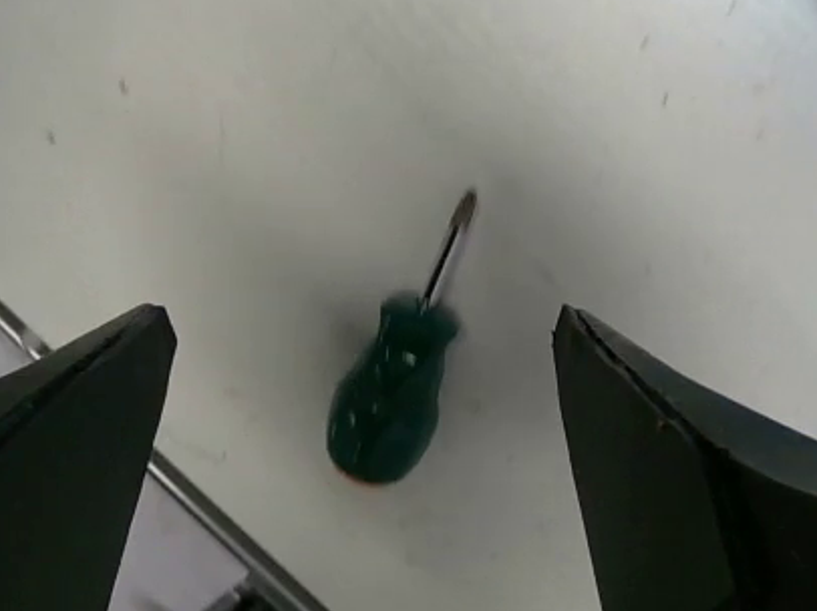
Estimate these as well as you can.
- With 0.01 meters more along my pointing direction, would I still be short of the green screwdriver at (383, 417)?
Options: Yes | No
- Yes
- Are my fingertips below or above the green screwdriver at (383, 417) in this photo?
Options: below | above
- above
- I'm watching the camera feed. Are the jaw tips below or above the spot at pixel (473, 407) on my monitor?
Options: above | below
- above
